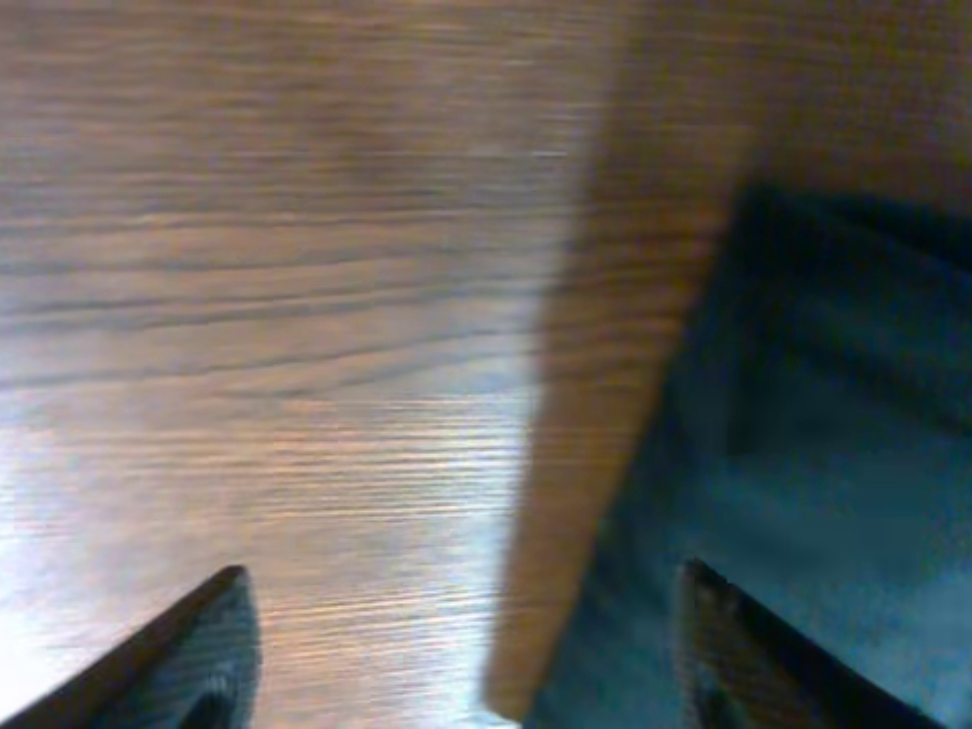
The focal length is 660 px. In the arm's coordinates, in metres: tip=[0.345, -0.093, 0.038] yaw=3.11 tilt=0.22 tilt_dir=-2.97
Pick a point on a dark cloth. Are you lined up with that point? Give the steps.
Dark cloth: pixel (875, 466)
Going straight down, the gripper lands at: (416, 433)
Gap right in the picture: about 0.110 m
Gap up in the picture: about -0.015 m
Picture right, in the arm's axes = (cos(yaw), sin(yaw)) = (cos(3.11), sin(3.11)) = (-1.000, 0.032)
Picture up, in the arm's axes = (-sin(yaw), cos(yaw)) = (-0.032, -1.000)
Move = gap right * picture right + gap up * picture up = 0.110 * (-1.000, 0.032) + (-0.015) * (-0.032, -1.000) = (-0.110, 0.019) m
Target = tip + move = (0.345, -0.093) + (-0.110, 0.019) = (0.235, -0.074) m
Length of the move = sqrt((-0.110)^2 + 0.019^2) = 0.112 m
Lined up (within 0.02 m)? 0.112 >= 0.02, so no
